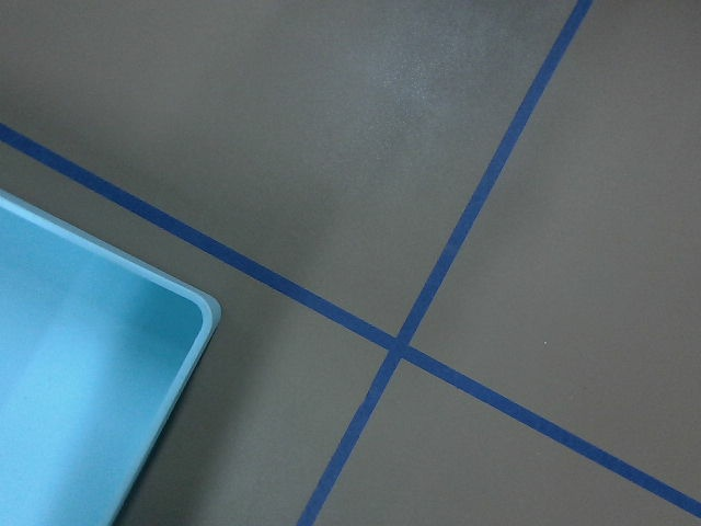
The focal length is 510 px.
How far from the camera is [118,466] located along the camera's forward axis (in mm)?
330

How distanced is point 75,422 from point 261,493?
131 millimetres

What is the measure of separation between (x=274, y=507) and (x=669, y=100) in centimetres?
40.9

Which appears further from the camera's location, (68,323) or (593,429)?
(593,429)

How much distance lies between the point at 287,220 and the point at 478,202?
13.6cm

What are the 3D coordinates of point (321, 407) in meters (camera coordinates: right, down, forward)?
(-0.020, 0.100, 0.346)

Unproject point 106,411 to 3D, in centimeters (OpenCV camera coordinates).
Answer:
(-16.0, 9.9, 33.1)

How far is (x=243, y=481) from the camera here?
340 mm

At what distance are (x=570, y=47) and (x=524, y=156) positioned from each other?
0.292 feet

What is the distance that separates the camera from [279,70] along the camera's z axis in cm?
35.0

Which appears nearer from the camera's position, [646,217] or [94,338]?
[94,338]

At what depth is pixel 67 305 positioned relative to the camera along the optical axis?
0.331 metres

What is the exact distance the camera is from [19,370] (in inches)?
12.88

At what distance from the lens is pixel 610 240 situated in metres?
0.369

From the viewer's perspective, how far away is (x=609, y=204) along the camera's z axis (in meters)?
0.369

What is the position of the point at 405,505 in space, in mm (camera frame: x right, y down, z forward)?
(38, 169, 350)

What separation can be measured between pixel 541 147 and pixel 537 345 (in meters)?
0.143

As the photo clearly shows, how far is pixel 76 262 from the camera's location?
1.088 ft

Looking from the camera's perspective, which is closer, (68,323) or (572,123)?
(68,323)

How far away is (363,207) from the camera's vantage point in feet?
1.157

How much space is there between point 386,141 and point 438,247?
0.272 feet
